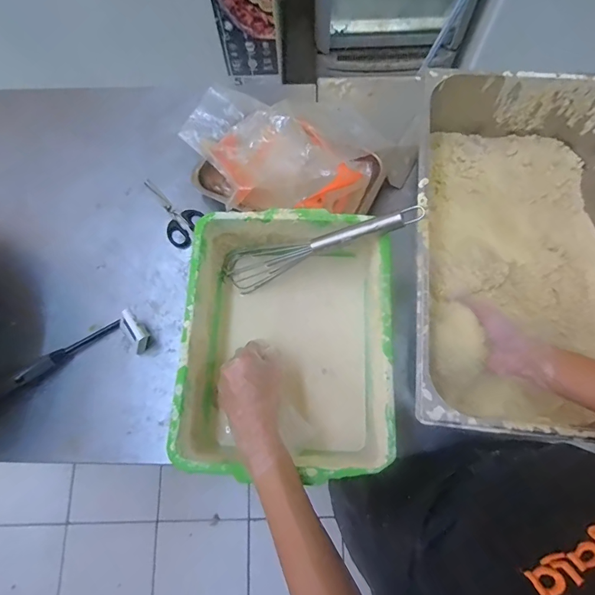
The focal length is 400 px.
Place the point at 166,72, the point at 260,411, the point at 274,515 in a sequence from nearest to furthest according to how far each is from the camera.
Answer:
the point at 274,515 → the point at 260,411 → the point at 166,72

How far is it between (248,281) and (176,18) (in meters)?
0.977

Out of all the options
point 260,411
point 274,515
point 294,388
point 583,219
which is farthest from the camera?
point 583,219

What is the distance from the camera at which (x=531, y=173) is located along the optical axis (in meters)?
0.660

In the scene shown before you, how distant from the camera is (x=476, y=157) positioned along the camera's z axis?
0.675 metres

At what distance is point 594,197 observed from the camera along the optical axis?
0.676 m

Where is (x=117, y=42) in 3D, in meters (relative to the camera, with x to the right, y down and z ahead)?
(-0.510, -0.721, 1.133)

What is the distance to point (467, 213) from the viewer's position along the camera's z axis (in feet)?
2.123

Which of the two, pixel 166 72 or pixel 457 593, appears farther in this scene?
pixel 166 72

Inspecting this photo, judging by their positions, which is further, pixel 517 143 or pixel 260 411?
pixel 517 143

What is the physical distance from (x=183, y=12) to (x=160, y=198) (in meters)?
0.781

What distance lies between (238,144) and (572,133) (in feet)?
1.795

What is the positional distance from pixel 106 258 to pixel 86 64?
786 mm

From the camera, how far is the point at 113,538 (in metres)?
1.371

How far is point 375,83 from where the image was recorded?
2.438 ft

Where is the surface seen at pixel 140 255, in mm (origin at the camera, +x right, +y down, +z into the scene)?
(-266, -71, 677)

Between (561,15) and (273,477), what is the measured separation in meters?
1.553

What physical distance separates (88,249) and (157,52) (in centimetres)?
82.8

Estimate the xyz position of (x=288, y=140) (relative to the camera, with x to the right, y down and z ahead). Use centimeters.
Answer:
(-1.5, -25.5, 64.8)

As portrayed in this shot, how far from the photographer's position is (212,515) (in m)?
1.273

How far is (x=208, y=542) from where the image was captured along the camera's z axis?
4.116ft

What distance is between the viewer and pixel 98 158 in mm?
735

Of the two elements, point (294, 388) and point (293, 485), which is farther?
point (294, 388)
